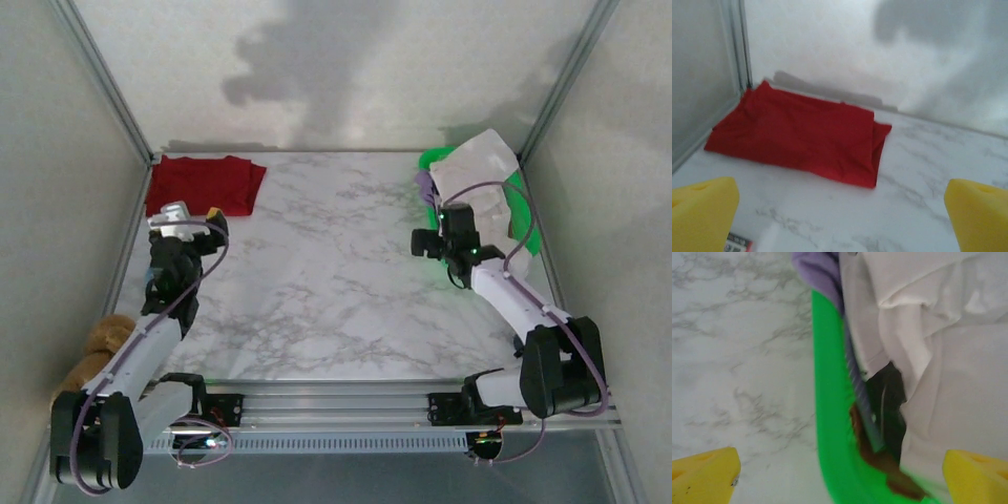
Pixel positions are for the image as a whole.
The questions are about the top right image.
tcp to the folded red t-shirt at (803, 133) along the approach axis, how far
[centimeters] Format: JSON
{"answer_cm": 25.6}
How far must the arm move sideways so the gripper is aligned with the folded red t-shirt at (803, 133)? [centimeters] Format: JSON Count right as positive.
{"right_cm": -7.2}
